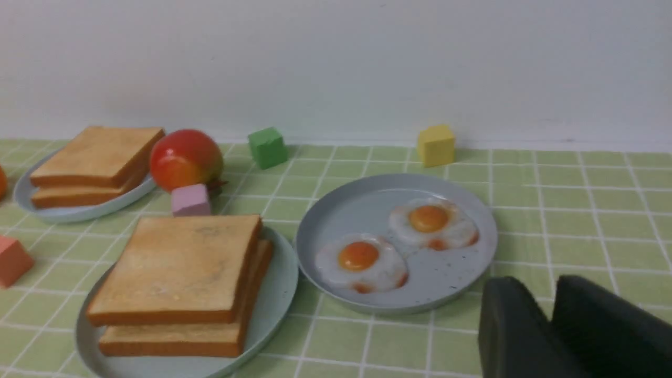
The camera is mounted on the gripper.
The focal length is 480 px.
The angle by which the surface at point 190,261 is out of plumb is 87 degrees.
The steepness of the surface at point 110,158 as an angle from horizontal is 0 degrees.
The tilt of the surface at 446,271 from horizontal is 2 degrees.
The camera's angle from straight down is 54 degrees.
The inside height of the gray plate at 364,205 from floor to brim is 1.7 cm.
